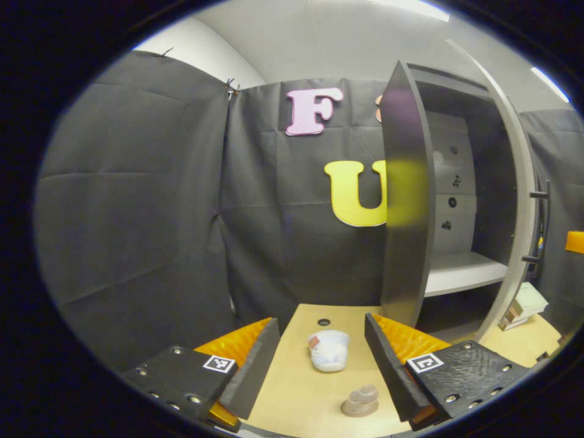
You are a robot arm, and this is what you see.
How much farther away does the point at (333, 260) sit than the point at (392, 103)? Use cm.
41.3 centimeters
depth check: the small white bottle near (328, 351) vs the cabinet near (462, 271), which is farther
the small white bottle
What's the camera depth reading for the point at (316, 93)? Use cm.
83.0 centimeters
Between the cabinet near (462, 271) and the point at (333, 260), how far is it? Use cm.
56.0 centimeters
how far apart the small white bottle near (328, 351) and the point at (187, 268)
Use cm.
64.8 centimeters
